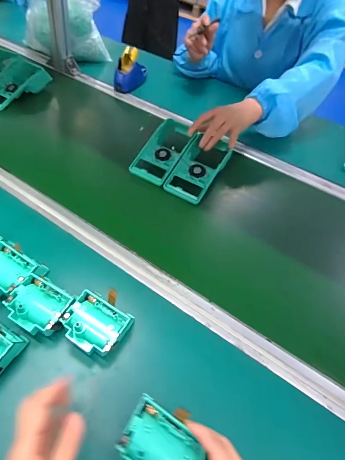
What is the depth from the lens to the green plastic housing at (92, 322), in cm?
38.2
